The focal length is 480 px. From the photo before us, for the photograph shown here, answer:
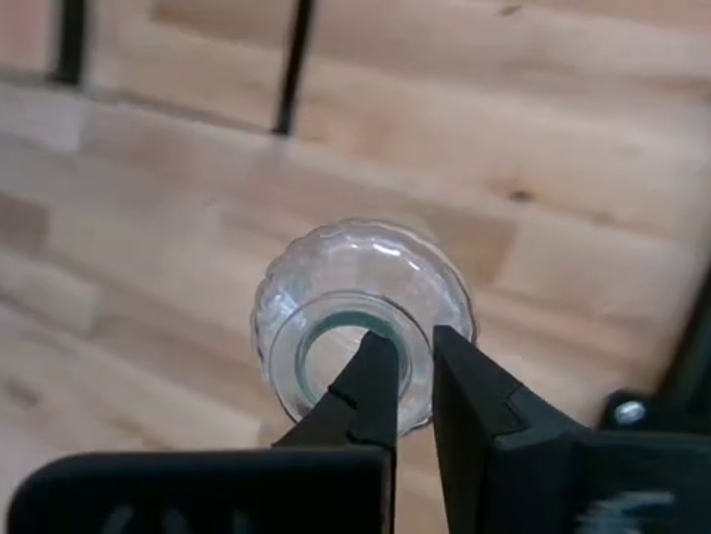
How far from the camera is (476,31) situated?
238 millimetres

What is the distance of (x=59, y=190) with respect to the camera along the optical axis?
0.340m

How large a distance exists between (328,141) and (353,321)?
184mm

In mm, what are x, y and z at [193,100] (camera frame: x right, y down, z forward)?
(-99, -102, 295)

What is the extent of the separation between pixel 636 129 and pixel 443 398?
0.195 m

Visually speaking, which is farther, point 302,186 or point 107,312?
point 107,312

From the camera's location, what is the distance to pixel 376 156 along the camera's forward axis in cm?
26.3

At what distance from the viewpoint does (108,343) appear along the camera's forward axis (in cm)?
34.5

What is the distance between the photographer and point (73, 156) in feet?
1.089

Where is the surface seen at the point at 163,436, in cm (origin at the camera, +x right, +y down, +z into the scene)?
(-13.6, 12.0, 34.0)

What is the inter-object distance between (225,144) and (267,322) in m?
0.205

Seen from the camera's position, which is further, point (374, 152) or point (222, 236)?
point (222, 236)

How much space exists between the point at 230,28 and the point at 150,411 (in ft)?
0.849

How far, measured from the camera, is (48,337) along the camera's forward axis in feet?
1.194

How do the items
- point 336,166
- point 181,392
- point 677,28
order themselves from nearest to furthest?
point 677,28
point 336,166
point 181,392

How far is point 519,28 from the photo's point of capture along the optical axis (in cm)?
23.1

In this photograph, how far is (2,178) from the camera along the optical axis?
356 millimetres

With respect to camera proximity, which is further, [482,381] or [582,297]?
[582,297]

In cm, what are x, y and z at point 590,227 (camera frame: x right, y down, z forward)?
(11.6, -1.9, 23.3)

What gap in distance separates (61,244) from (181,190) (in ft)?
0.367

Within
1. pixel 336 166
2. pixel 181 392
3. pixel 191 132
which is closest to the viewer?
pixel 336 166

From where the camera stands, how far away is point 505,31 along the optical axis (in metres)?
0.233

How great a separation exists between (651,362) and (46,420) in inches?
16.55
